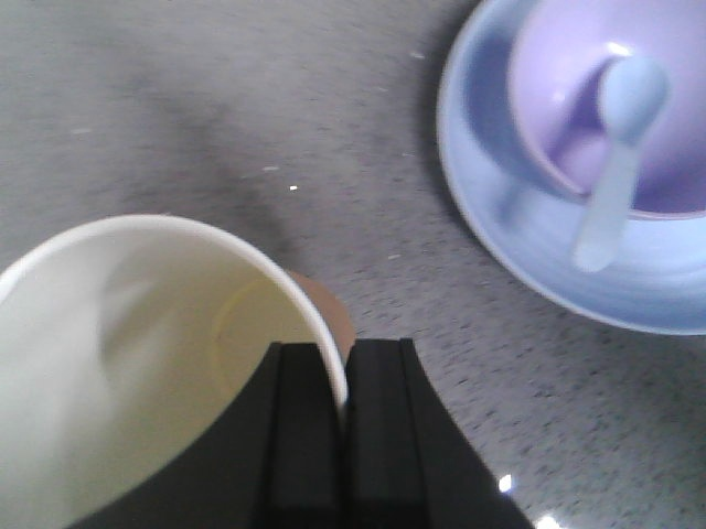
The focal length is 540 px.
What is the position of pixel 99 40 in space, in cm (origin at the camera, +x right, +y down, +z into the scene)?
(-15.9, -13.4, 36.4)

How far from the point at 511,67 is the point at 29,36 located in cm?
31.7

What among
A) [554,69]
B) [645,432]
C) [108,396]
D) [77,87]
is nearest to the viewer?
[108,396]

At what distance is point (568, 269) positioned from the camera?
10.94 inches

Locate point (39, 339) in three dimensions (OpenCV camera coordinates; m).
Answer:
(-0.071, 0.023, 0.130)

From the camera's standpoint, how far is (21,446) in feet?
0.41

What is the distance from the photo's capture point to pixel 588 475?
272mm

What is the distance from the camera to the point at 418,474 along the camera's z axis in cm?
7.4

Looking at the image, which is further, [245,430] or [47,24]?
[47,24]

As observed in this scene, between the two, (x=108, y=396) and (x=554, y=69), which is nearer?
(x=108, y=396)

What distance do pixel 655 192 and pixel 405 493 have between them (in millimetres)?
246

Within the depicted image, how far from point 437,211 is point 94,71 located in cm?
24.0

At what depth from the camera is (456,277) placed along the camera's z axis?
30.0 centimetres

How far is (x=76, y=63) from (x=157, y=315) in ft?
0.90

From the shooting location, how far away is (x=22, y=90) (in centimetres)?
36.2

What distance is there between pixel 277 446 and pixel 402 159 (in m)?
0.25

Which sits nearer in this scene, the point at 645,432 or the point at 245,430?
the point at 245,430

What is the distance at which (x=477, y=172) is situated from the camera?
0.29 m

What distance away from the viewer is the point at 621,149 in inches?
9.73

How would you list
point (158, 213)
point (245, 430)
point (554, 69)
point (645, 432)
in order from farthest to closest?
point (158, 213) → point (554, 69) → point (645, 432) → point (245, 430)

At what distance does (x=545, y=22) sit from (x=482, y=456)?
0.23 meters

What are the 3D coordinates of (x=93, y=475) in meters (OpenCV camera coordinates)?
(-0.062, 0.059, 0.139)

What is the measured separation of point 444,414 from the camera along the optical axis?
8.7cm
